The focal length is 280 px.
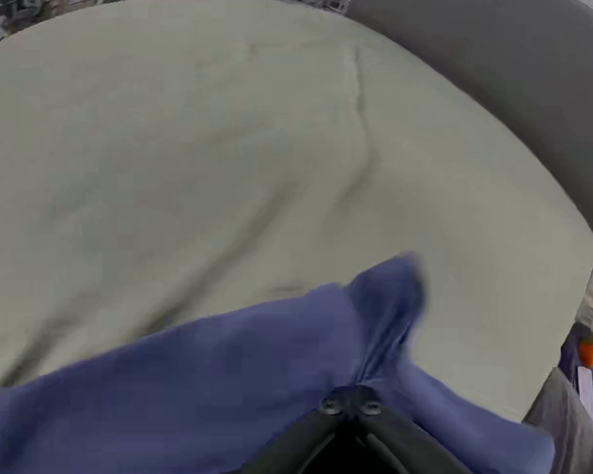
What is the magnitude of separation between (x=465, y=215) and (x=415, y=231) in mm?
90

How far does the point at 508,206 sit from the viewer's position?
12.14 inches

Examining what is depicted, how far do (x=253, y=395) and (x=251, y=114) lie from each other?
0.265 metres

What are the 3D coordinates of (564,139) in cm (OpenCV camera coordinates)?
(65.6, -28.1, 44.7)

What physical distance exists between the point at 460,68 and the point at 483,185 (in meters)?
0.632

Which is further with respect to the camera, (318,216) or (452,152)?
(452,152)

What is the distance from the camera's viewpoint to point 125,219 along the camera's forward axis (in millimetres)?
171

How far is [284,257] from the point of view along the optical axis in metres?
0.179

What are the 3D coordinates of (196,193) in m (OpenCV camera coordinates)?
(-0.074, -0.033, 0.196)

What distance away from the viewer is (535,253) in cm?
26.1

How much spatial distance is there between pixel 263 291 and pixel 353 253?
7.1 centimetres

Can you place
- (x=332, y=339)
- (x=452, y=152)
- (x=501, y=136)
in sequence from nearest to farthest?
(x=332, y=339) → (x=452, y=152) → (x=501, y=136)

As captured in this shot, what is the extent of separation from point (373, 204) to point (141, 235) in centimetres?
18.1

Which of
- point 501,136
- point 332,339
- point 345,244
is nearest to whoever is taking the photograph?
point 332,339

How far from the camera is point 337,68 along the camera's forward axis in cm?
44.9

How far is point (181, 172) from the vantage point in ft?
0.676

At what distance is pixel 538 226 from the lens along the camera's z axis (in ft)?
1.009

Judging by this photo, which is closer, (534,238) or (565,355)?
(534,238)

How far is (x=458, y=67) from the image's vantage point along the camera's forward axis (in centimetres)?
67.2

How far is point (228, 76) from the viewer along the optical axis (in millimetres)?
331

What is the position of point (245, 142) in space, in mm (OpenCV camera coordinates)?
(-49, -86, 245)

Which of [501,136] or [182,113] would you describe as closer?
[182,113]

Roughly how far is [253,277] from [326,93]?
30.1 cm
